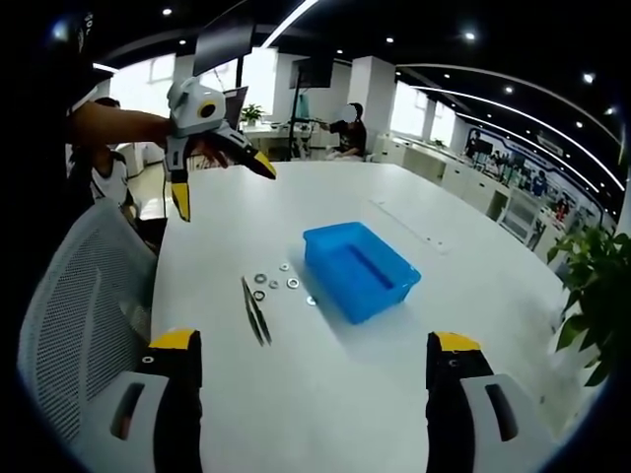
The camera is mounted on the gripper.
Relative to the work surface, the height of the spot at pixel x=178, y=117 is 24.1 cm.
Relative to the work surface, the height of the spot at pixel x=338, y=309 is 0.0 cm.
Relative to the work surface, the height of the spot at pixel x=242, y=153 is 17.3 cm.
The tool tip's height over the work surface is 11.7 cm.
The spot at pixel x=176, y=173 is 16.8 cm above the work surface.
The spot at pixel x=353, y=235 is 2.8 cm above the work surface.
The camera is 23.9 cm above the work surface.
